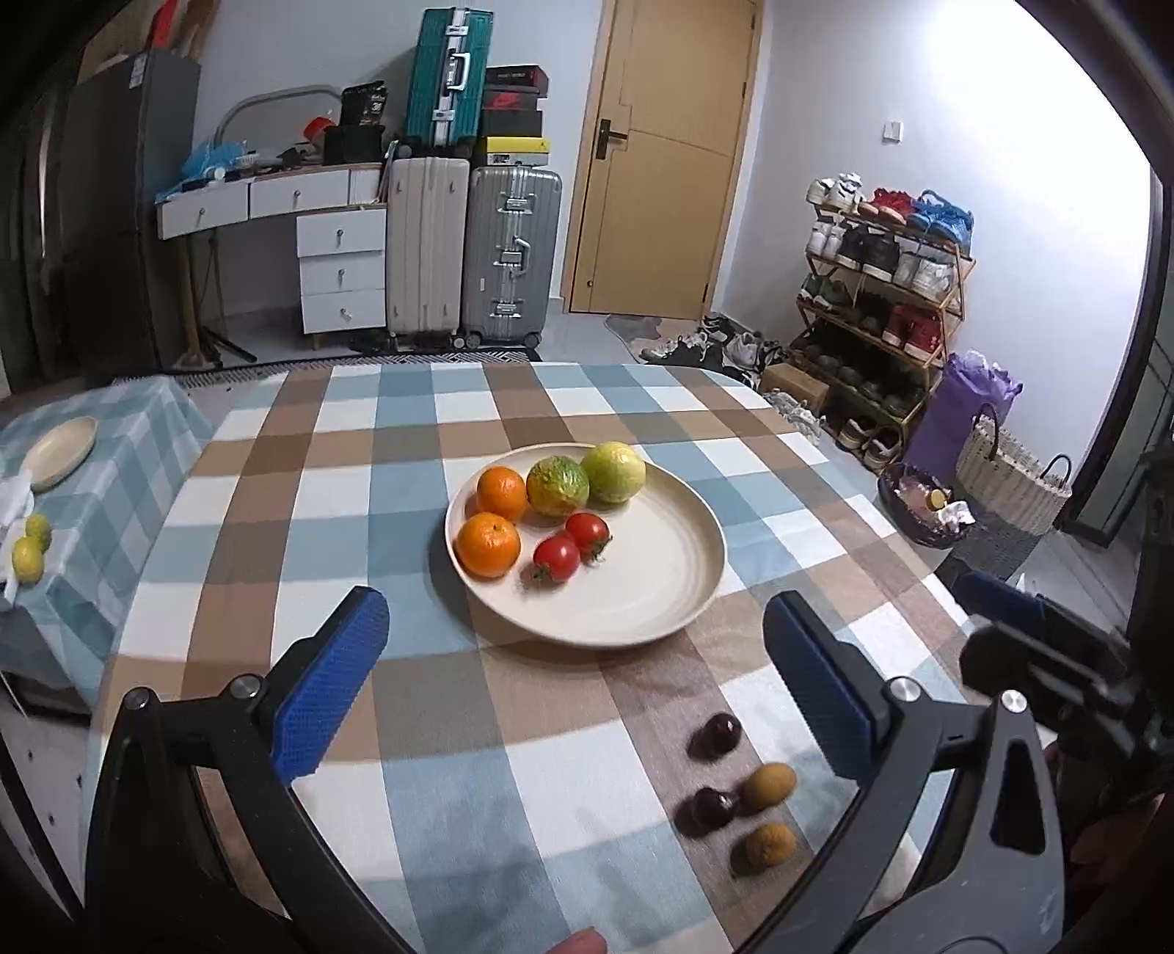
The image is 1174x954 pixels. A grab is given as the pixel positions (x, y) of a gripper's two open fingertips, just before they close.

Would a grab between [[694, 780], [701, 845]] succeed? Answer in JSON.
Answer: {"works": true}

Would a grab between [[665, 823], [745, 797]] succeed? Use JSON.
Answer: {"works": false, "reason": "blocked"}

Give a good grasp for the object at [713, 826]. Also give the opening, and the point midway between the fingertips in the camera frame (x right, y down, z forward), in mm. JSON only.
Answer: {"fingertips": [[688, 776], [727, 845]], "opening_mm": 48, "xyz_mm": [67, 179, 171]}

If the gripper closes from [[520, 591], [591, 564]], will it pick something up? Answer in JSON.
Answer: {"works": true}

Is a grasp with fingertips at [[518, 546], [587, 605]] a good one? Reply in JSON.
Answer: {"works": false, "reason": "blocked"}

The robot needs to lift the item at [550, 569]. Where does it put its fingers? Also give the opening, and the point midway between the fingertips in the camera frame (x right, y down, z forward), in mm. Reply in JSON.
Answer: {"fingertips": [[526, 586], [585, 569]], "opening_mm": 43, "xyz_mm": [-12, 78, 293]}

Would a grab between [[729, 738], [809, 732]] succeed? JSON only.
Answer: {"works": false, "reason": "finger_hits_object"}

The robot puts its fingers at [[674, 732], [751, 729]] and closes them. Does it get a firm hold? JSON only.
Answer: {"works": true}

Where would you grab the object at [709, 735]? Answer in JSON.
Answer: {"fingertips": [[668, 741], [759, 742]]}

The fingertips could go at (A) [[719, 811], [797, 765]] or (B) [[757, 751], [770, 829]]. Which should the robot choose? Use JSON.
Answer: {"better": "B", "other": "blocked"}

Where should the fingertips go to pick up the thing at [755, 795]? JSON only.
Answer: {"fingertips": [[743, 757], [780, 823]]}

